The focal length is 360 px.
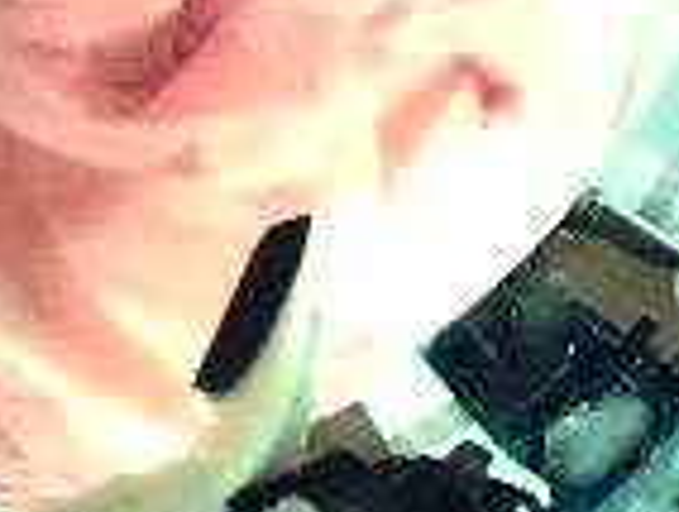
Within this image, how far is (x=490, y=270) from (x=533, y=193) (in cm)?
10.5

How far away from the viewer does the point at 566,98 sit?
0.260m

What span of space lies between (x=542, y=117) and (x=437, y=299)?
0.195 meters

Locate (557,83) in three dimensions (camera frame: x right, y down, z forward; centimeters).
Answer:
(16.8, -10.6, 23.5)

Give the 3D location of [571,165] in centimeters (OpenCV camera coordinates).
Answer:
(25.2, -6.8, 36.9)

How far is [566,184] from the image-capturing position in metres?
0.398

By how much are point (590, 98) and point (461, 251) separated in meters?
0.186

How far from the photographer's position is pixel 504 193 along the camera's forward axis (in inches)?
11.75

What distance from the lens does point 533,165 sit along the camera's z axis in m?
0.298

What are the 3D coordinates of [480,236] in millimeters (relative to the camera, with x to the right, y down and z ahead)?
(121, -8, 330)

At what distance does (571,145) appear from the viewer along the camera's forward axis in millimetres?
334

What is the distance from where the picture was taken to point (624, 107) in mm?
388

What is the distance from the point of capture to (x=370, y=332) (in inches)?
13.76

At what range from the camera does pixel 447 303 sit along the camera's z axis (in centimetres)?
41.2

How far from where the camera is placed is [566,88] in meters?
0.250
